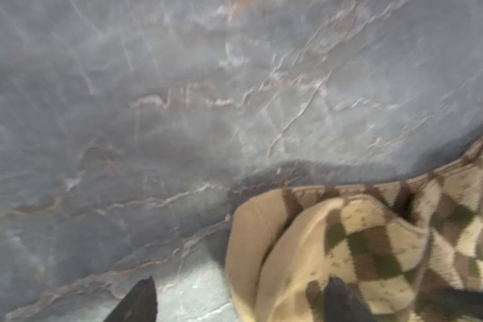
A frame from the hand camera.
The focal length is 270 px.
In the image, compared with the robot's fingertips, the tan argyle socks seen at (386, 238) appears higher.
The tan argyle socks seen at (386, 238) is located 8.7 cm from the end effector's fingertips.
